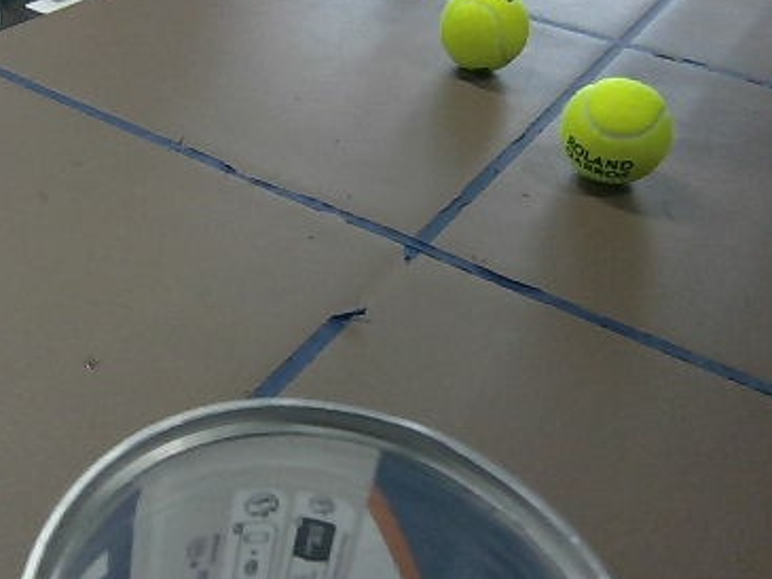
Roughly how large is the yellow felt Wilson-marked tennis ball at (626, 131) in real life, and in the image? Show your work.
Actual span ≈ 6.5 cm
Endpoints: (563, 131), (671, 131)
Span in pixels = 671 - 563 = 108 px
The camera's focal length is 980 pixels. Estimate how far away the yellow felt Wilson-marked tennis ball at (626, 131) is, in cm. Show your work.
Distance from the camera = focal length · actual span / span in pixels = 980 · 6.5 / 108 = 59.0 cm
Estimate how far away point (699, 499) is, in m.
0.419
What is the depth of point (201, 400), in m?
0.450
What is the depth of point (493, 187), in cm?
63.1
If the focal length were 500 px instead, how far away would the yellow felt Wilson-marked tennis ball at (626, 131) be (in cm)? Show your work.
Distance from the camera = focal length · actual span / span in pixels = 500 · 6.5 / 108 = 30.1 cm
